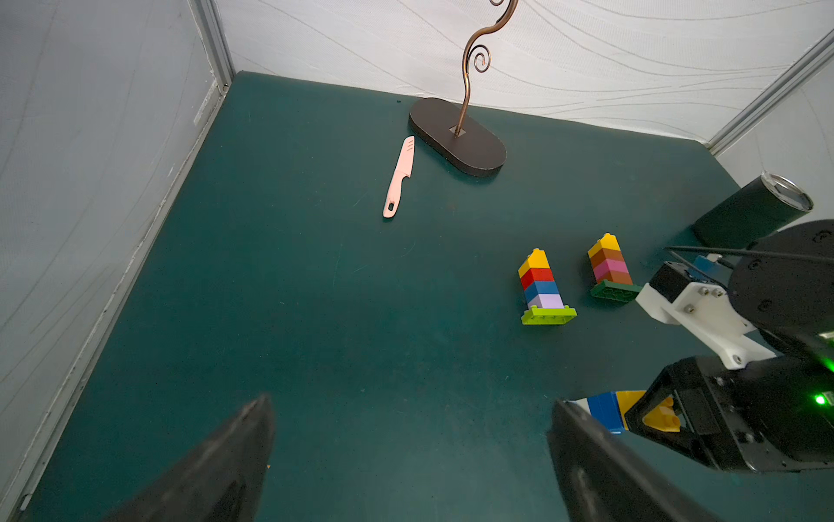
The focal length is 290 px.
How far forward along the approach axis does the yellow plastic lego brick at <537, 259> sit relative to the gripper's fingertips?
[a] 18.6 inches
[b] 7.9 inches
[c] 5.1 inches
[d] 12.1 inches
[d] 12.1 inches
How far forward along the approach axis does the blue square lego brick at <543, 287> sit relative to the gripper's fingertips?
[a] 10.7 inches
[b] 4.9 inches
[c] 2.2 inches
[a] 10.7 inches
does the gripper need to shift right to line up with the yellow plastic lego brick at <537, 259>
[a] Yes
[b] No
[a] Yes
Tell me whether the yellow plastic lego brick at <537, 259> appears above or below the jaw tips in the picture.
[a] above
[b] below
[a] above
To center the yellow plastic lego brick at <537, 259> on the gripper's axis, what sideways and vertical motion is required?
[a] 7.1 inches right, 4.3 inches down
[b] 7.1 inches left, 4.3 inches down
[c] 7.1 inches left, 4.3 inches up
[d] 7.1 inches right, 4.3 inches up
[a] 7.1 inches right, 4.3 inches down
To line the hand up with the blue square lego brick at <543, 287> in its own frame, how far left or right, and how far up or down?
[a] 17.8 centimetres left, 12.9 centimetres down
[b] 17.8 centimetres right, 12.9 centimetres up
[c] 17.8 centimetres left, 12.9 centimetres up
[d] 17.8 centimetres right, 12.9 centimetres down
[d] 17.8 centimetres right, 12.9 centimetres down
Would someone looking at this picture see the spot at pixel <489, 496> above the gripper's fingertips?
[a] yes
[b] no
[b] no
